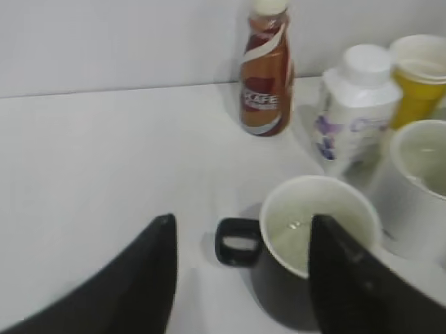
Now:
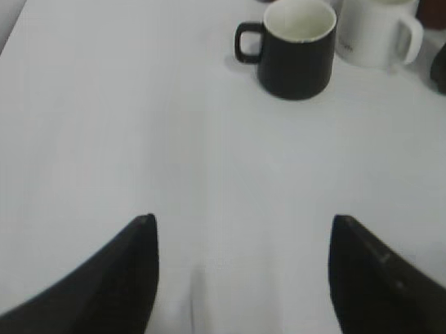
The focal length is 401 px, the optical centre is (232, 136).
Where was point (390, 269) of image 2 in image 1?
on the gripper
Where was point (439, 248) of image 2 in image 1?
out of view
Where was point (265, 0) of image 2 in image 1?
[259, 134]
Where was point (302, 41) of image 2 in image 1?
hidden
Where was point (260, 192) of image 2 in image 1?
out of view
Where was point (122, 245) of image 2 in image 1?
on the gripper
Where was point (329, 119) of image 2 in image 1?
out of view
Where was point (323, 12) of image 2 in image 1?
[352, 201]
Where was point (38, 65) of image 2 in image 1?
out of view
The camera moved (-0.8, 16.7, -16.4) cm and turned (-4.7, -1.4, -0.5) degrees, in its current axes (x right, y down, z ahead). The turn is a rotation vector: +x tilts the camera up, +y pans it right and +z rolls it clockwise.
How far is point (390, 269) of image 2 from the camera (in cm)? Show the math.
Match in image 1: it moves with the camera, so can't triangulate
Estimated depth ≈ 8.6 cm
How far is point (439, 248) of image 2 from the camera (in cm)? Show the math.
Match in image 1: out of view, so can't triangulate
Estimated depth ≈ 35.4 cm
